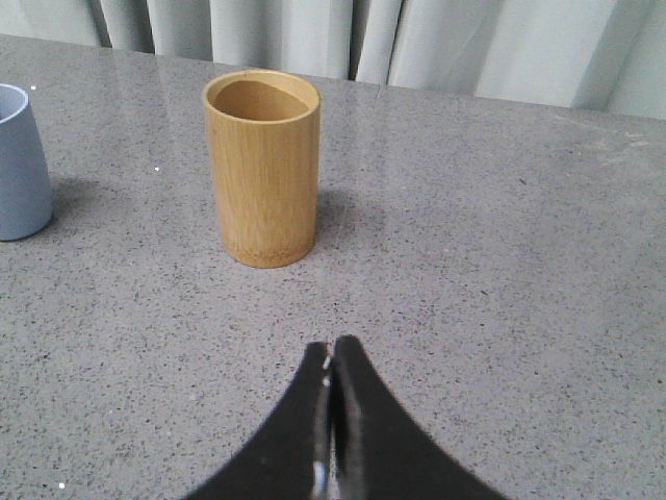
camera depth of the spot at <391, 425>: 8 cm
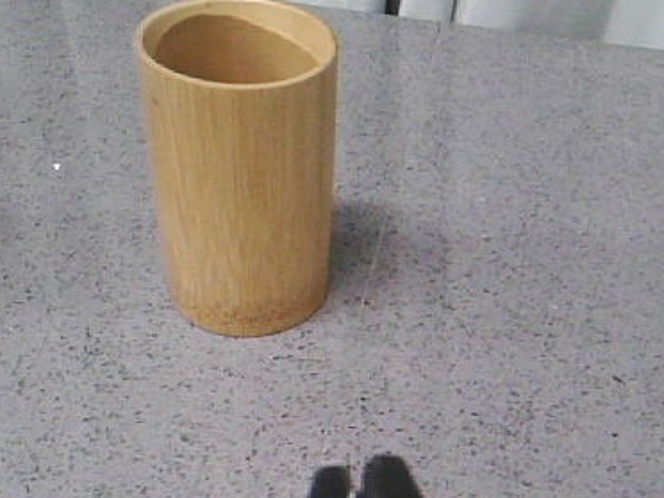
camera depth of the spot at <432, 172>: 52 cm
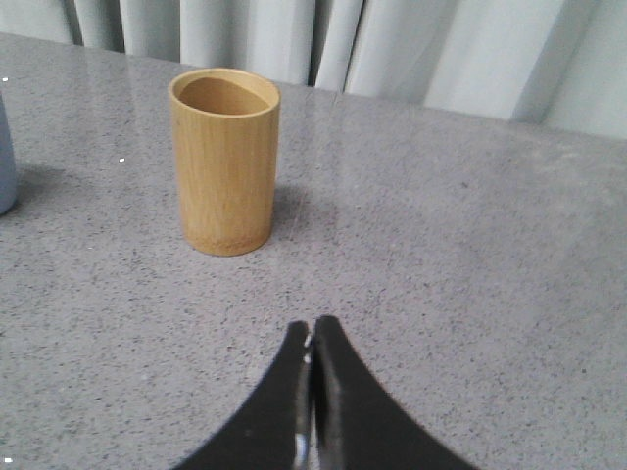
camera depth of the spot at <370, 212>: 47 cm
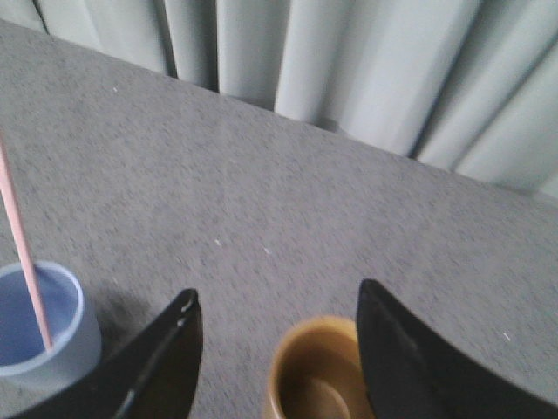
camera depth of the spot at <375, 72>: 49 cm
